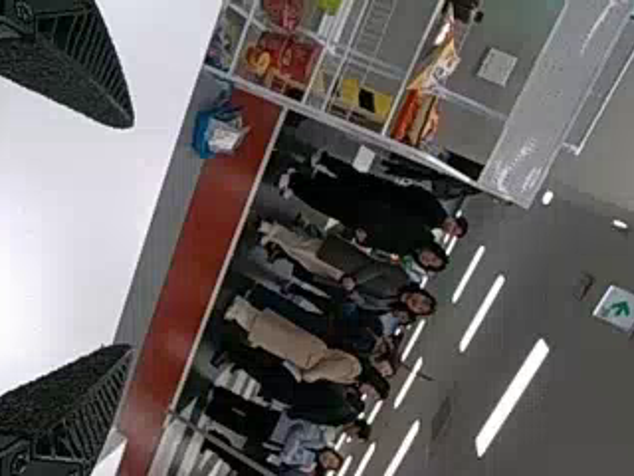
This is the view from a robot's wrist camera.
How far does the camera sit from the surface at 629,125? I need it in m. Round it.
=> Roughly 1.79 m.
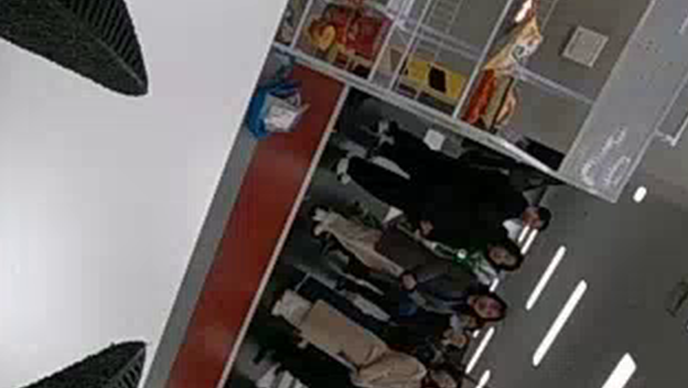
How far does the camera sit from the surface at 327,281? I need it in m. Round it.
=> Roughly 5.02 m.
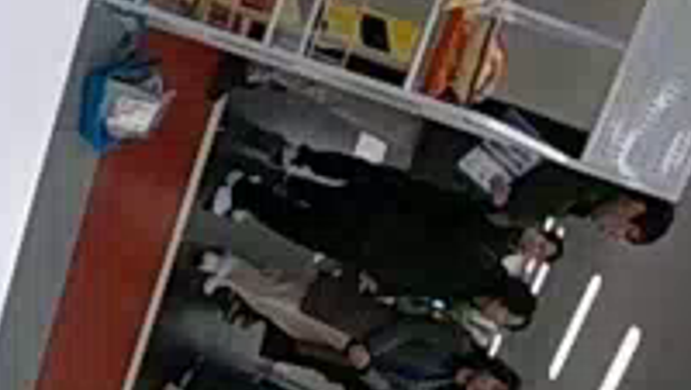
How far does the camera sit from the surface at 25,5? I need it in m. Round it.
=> Roughly 0.45 m.
